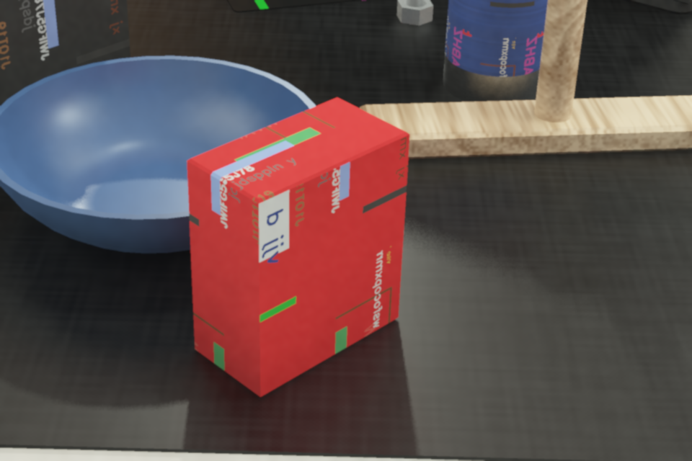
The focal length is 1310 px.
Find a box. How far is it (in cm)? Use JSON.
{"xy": [296, 241], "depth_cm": 39.0}
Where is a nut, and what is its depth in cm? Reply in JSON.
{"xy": [414, 11], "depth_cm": 65.0}
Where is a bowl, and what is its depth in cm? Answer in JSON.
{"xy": [129, 143], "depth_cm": 52.9}
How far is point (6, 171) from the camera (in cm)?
47.7
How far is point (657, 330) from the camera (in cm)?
44.6
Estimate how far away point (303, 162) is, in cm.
39.0
